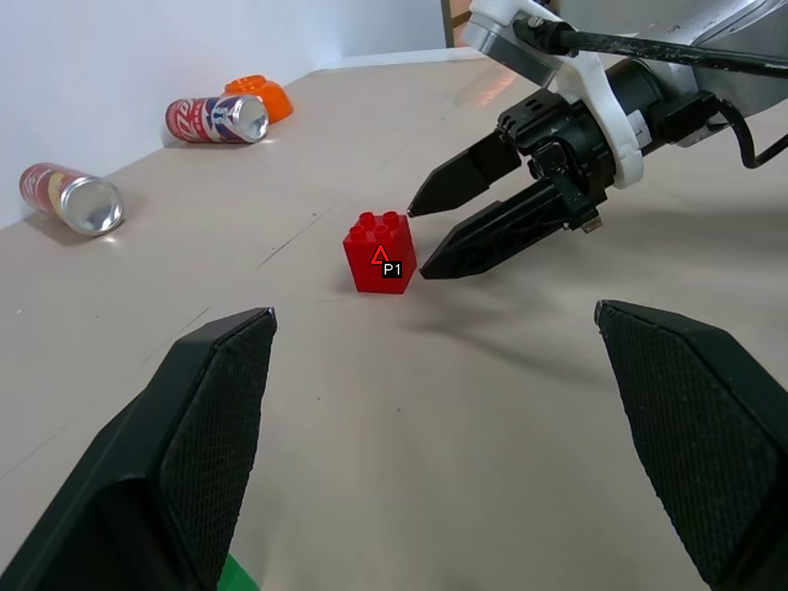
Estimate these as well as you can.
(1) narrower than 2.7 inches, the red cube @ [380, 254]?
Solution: yes
